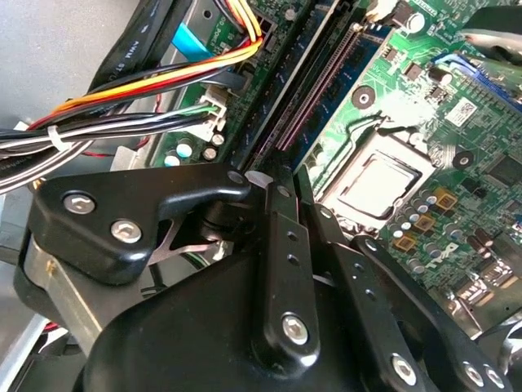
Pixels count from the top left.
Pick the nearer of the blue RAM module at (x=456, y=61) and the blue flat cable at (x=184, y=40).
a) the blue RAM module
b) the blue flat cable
b
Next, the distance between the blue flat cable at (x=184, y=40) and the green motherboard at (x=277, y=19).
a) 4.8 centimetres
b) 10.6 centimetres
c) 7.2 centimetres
a
